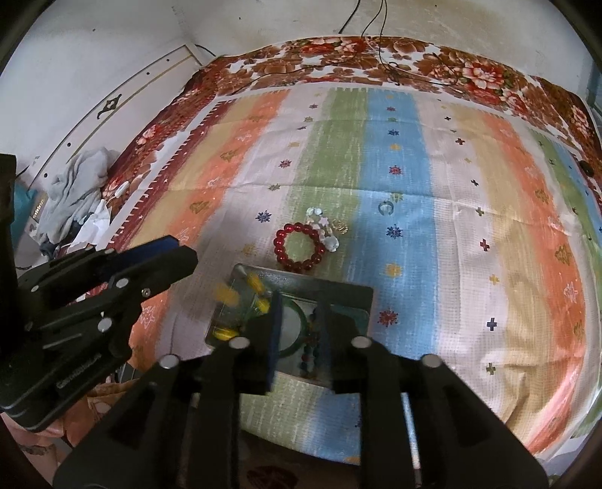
Out of point (120, 207) and point (477, 292), which one is the farther away?
Answer:
Point (120, 207)
camera to point (444, 210) distance pls
Answer:
Around 0.287 metres
Measure the straight-line distance from point (477, 292) to point (434, 333).
Answer:
Around 0.081 metres
Quick one: point (434, 333) or point (304, 180), which is farther out from the camera?
Answer:
Point (304, 180)
Estimate how far from the lens point (163, 177) is.
Answer:
Around 0.469 metres
How far into the scene is point (217, 330), counting from the camera?
Answer:
Around 0.204 metres
How far does point (304, 180) sit from point (217, 330)?
Answer:
Around 0.261 metres
What's the spatial distance between point (444, 210) and point (163, 177)?
Answer:
Around 0.579 metres
